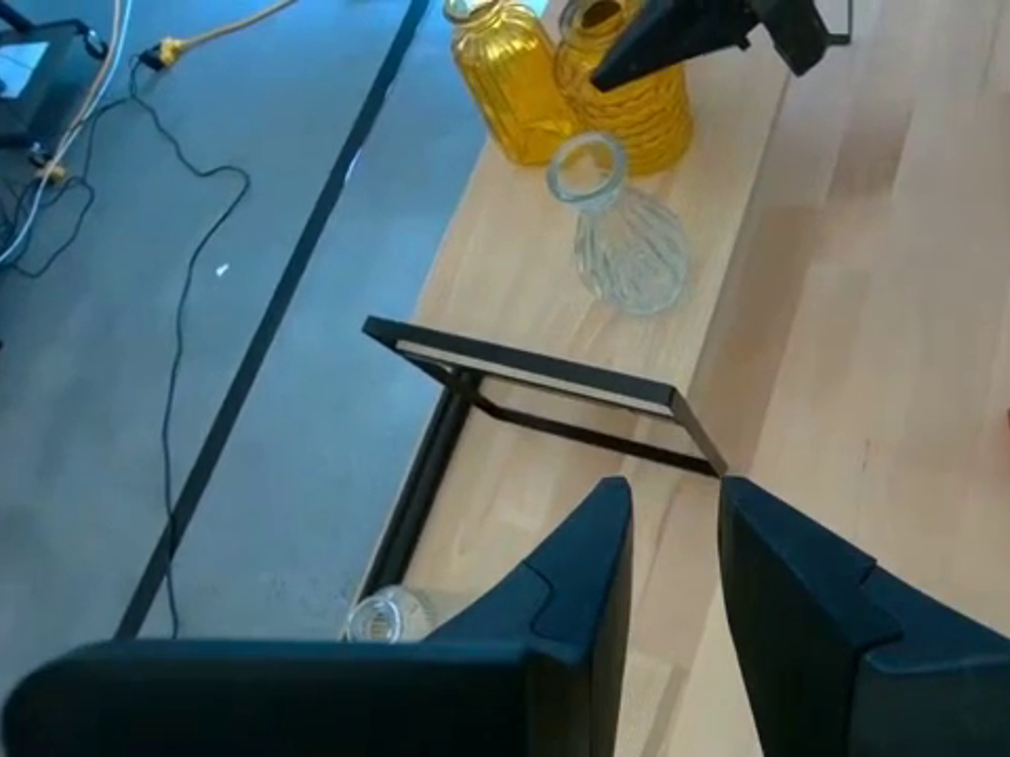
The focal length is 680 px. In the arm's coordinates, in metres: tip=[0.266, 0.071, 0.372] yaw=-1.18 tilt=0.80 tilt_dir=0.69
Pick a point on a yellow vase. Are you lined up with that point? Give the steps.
Yellow vase: at (508, 87)
Where the gripper would land if lowered vertically: (796, 634)
Error right in the picture ≈ -0.119 m
Error up in the picture ≈ 0.286 m
Picture right, in the arm's axes = (cos(yaw), sin(yaw)) = (cos(-1.18), sin(-1.18)) = (0.381, -0.925)
Picture up, in the arm's axes = (-sin(yaw), cos(yaw)) = (0.925, 0.381)
Move = error right * picture right + error up * picture up = -0.119 * (0.381, -0.925) + 0.286 * (0.925, 0.381) = (0.219, 0.219) m
Target = tip + move = (0.266, 0.071) + (0.219, 0.219) = (0.485, 0.290) m
Distance to move = sqrt(0.219^2 + 0.219^2) = 0.310 m
Lined up (within 0.02 m)? 0.310 >= 0.02, so no
